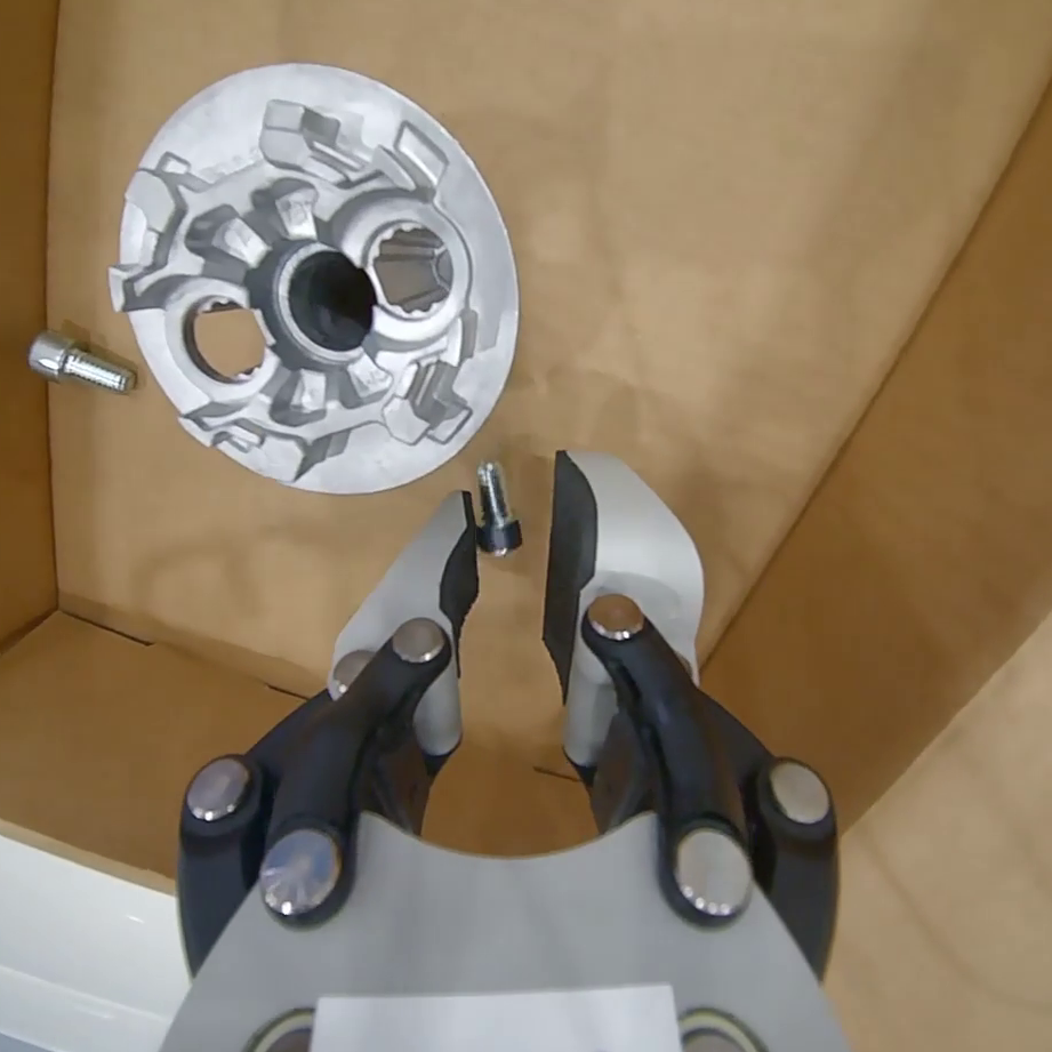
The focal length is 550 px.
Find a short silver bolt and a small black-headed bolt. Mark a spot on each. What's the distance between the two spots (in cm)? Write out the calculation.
Short silver bolt: at (81, 363), depth ~ 13.5 cm
Small black-headed bolt: at (498, 514), depth ~ 11.9 cm
Gap in the image plane ~ 11.3 cm
Depth gap = 13.5 - 11.9 = 1.6 cm
Distance = sqrt(gap in the image plane**2 + depth gap**2) = sqrt(11.3**2 + 1.6**2) = 11.4 cm
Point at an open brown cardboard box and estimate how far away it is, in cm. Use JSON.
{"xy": [733, 152], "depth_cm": 11.5}
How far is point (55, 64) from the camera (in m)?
0.112
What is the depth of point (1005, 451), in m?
0.102
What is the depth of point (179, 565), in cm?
16.7
